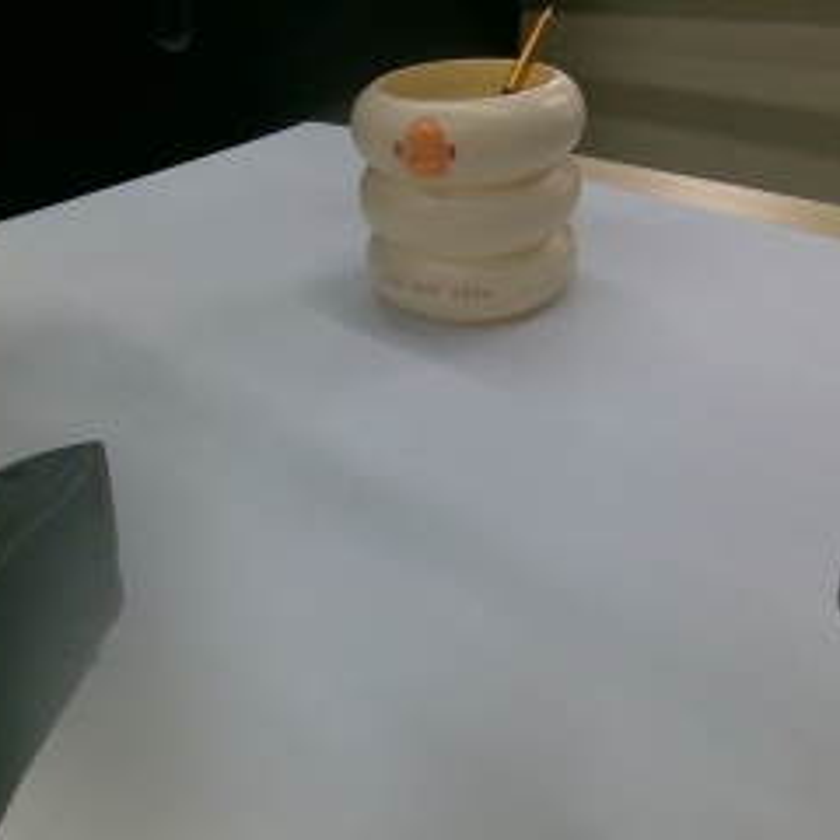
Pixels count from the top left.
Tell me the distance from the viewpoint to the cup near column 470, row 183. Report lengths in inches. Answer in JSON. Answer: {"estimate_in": 12.1}
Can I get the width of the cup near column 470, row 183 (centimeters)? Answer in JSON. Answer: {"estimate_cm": 9.6}
